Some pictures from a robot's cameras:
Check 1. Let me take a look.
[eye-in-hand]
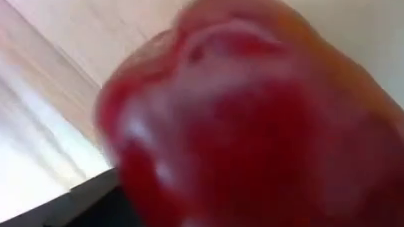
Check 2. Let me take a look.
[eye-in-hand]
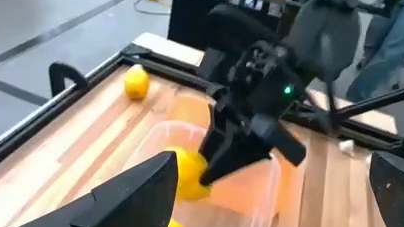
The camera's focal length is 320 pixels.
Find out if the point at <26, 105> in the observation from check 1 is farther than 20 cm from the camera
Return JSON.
{"result": false}
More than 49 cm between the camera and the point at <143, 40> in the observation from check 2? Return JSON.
{"result": true}
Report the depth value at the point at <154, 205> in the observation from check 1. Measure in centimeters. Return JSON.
{"result_cm": 7.1}
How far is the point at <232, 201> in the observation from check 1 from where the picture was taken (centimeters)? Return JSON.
{"result_cm": 6.6}
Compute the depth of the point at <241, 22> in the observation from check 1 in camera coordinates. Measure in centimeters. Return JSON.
{"result_cm": 6.6}
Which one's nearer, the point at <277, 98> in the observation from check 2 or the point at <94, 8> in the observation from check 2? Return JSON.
{"result": "point at <277, 98> in the observation from check 2"}
